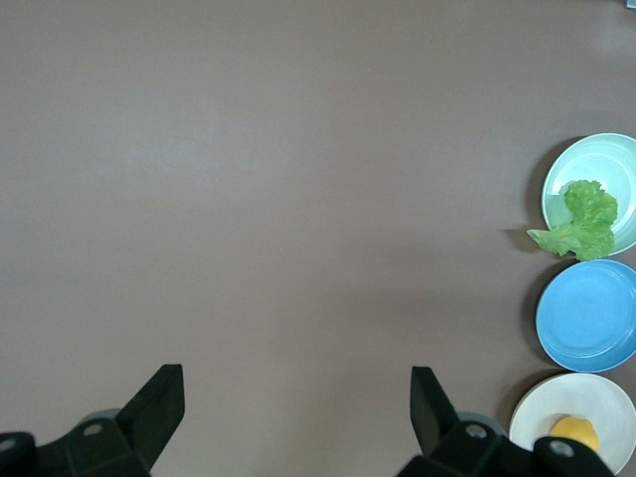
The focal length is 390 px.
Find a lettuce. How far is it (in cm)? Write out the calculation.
Position in the image: (588, 236)
Endpoints: (557, 254), (610, 195)
Size in pixels = sqrt((610 - 557)^2 + (254 - 195)^2) = 79 px
Physical size: about 13.5 cm
Depth = focal length * physical size / size in pixels = 390 * 13.5 / 79 = 66.6 cm
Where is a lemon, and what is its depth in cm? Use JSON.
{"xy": [572, 427], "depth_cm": 65.2}
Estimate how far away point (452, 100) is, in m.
0.618
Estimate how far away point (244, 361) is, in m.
0.657
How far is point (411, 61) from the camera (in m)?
0.609
